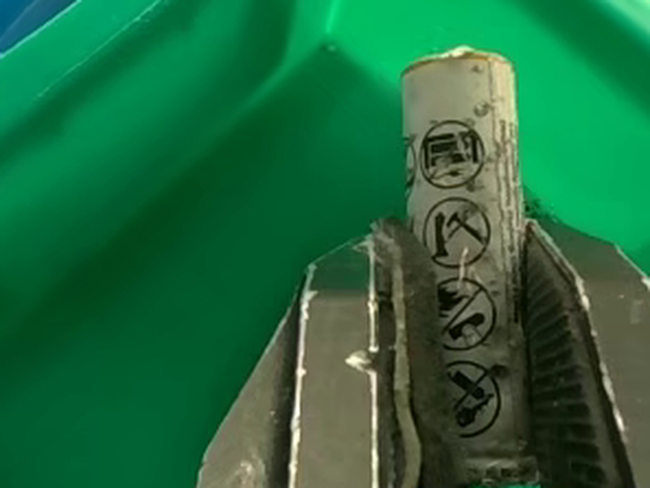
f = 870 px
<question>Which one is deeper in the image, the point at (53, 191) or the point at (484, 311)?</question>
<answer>The point at (53, 191).</answer>
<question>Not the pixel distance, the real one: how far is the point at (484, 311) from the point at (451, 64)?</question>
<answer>29 millimeters.</answer>
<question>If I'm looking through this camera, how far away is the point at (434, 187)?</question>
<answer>96 millimeters.</answer>
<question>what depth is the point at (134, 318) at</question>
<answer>186 millimeters.</answer>
